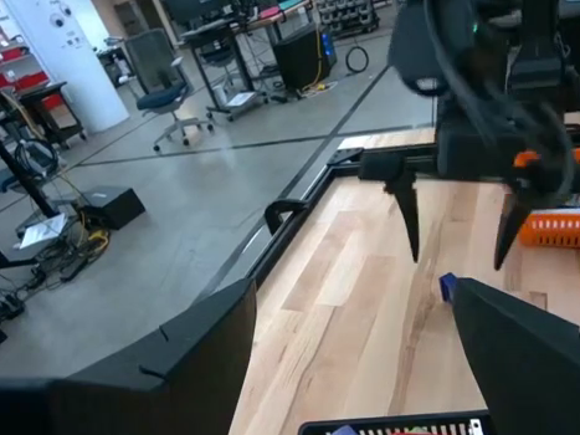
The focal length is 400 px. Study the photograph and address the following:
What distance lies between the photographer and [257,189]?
3105 mm

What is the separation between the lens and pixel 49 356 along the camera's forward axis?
7.218ft

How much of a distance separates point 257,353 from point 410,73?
345 millimetres

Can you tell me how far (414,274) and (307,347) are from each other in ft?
0.529

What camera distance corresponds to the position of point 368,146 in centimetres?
85.1

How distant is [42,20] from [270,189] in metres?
3.936

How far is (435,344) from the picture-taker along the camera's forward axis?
1.308 ft

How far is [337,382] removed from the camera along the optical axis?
1.324ft

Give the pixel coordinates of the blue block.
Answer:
(446, 287)

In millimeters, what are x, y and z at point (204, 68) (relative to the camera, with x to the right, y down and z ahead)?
(-1109, -1944, 5383)

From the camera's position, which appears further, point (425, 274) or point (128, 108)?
point (128, 108)

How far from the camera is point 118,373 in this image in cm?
6.0

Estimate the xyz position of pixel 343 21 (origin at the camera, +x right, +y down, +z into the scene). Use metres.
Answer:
(0.799, -2.893, 5.915)

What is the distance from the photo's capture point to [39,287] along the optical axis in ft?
9.584

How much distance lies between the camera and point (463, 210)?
568 millimetres

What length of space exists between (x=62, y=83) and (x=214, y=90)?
184.7 cm

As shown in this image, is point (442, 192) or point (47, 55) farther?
point (47, 55)

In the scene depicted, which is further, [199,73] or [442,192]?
[199,73]
